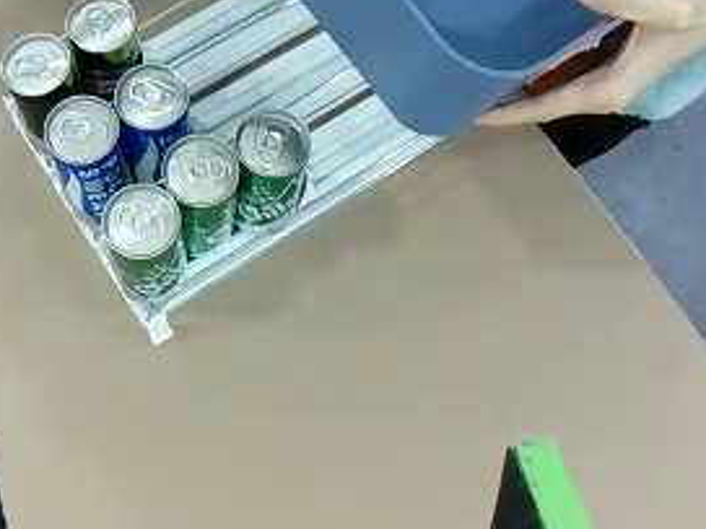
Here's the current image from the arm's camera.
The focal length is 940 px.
When a scanner sweeps this picture from top to bottom, does it reach the blue can located at (84, 130) earlier than the green can located at (141, 216)?
Yes.
Was the camera aimed too far right to have the blue can located at (84, 130) centred?
Yes.
Is the strip of image to the left of the green can located at (141, 216) narrower than the strip to its right?
Yes.
